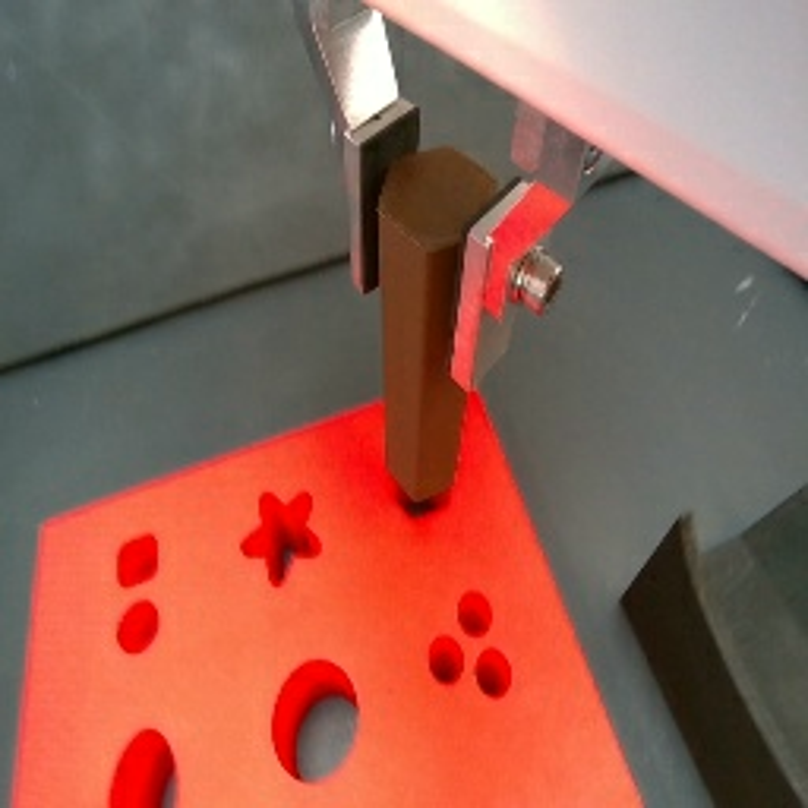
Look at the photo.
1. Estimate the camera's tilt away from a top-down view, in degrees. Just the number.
37
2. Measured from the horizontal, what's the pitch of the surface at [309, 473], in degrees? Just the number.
0
